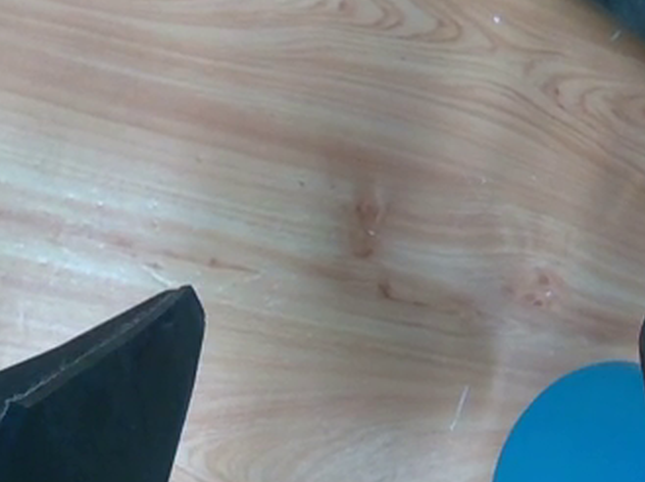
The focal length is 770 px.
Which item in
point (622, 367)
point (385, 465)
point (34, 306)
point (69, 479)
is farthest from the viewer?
point (385, 465)

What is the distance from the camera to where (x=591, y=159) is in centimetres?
36.4

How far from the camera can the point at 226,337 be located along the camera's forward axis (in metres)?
0.337

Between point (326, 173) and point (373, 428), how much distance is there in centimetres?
11.6

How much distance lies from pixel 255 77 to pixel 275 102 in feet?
0.045

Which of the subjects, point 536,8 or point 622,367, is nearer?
point 622,367

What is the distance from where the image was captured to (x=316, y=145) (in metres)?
0.344

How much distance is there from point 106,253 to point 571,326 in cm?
21.5

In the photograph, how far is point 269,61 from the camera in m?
0.340

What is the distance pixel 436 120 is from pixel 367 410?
13.6 cm

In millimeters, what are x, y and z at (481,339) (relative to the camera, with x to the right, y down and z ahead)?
(75, 47, 355)

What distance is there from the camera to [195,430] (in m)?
0.335

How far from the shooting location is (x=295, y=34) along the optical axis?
34.2 cm

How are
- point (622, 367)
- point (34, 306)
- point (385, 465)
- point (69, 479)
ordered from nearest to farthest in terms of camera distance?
point (69, 479)
point (622, 367)
point (34, 306)
point (385, 465)

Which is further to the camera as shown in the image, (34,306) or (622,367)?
(34,306)

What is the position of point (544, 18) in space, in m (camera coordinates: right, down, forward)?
(0.108, -0.109, 0.361)

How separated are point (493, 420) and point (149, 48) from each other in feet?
0.744

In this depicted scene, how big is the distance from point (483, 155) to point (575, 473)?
7.27 inches

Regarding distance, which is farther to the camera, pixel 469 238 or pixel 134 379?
pixel 469 238

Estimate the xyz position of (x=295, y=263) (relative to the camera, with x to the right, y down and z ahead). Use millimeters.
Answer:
(-11, 10, 342)

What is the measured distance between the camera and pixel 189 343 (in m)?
0.150

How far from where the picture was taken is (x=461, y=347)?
0.354 m

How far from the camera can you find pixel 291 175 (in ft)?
1.121
